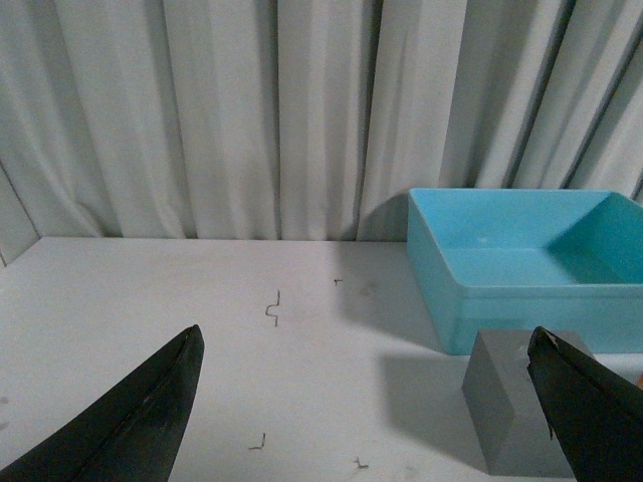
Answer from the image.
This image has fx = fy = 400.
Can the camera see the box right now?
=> yes
